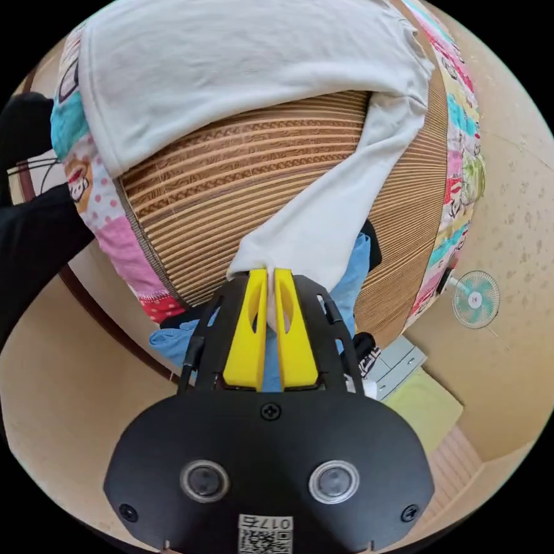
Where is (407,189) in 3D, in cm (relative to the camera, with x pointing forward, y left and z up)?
(34.2, -33.1, 21.6)

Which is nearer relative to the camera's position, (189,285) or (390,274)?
(189,285)

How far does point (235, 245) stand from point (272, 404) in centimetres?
22.0

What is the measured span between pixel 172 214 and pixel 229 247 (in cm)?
9.0

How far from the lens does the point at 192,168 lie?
169 millimetres

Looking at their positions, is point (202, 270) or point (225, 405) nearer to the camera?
point (225, 405)

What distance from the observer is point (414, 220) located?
42.1 centimetres

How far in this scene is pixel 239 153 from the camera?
181 mm

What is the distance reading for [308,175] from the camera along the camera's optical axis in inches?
9.08

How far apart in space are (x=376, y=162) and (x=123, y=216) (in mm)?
397

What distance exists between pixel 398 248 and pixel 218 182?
50.4 cm

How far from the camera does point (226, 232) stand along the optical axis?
0.745ft

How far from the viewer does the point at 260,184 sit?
0.696 feet

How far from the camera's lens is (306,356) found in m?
0.07

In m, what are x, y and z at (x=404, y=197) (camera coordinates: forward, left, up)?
(0.353, -0.325, 0.196)

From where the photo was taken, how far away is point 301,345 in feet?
0.23

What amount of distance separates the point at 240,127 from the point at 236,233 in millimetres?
139

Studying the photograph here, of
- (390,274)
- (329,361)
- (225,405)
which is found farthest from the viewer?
(390,274)

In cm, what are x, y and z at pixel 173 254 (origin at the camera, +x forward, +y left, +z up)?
(21.0, 13.9, 3.0)

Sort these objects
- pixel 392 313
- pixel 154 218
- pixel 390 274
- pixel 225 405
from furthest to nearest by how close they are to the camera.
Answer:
pixel 392 313 > pixel 390 274 > pixel 154 218 > pixel 225 405

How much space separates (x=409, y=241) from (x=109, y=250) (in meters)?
0.71

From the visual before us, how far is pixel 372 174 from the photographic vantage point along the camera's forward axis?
24.5cm
